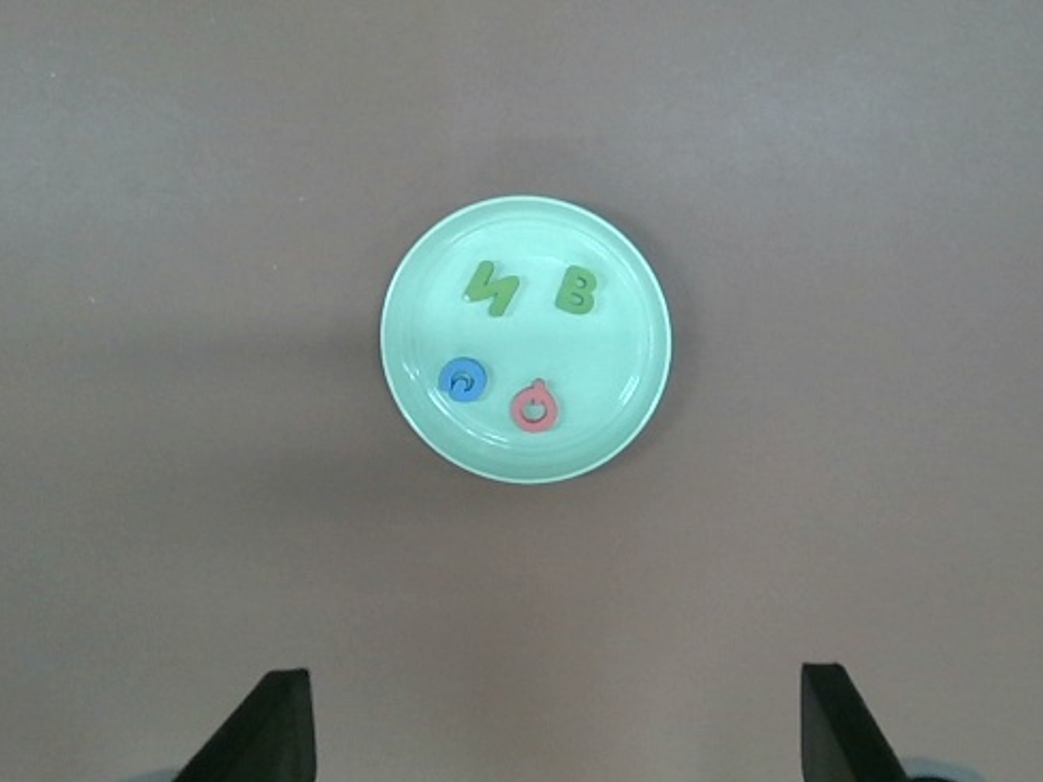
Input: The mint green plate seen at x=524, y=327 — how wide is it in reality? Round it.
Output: About 0.20 metres
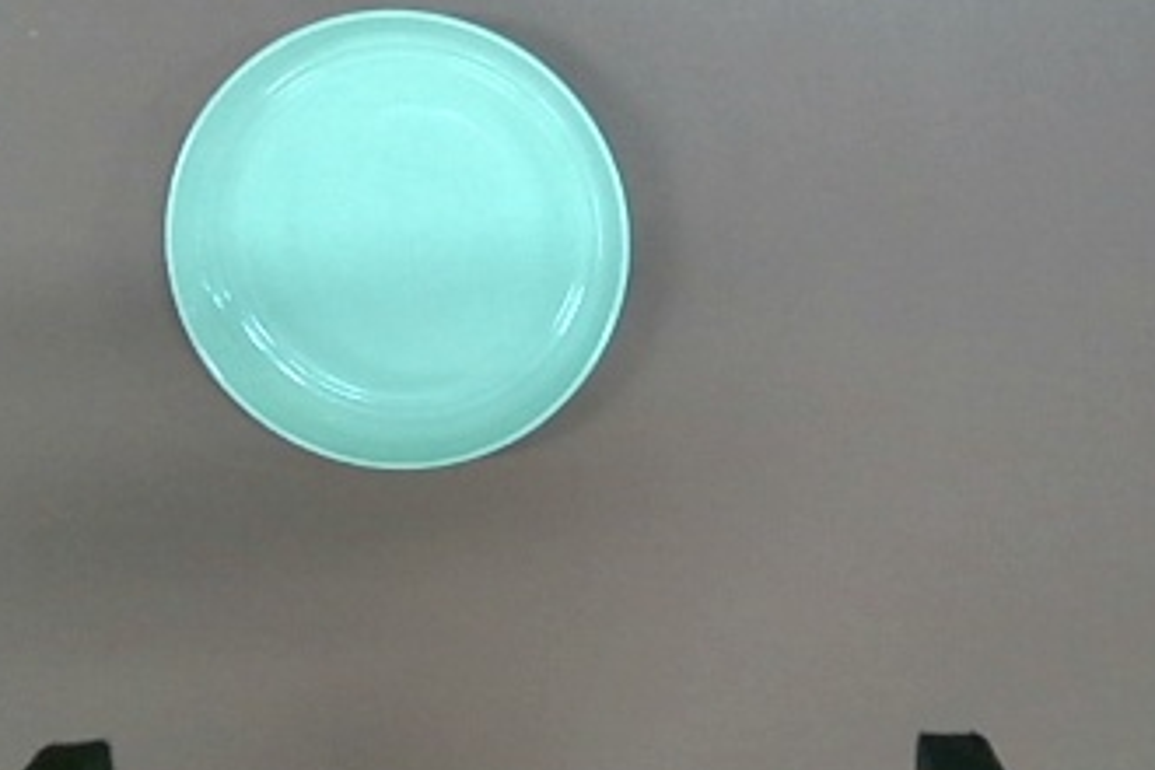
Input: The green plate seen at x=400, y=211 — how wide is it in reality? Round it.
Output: About 0.20 metres
